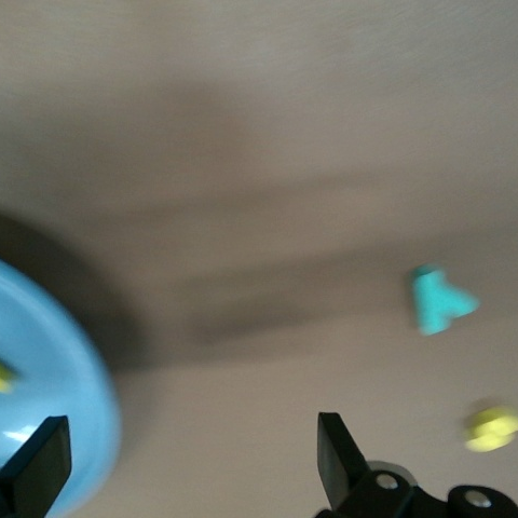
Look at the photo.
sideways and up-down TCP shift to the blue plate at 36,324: Left by 79 millimeters; up by 30 millimeters.
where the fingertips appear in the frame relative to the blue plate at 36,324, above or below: Below.
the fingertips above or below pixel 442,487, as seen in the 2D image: Above.
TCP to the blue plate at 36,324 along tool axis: 38 millimeters.
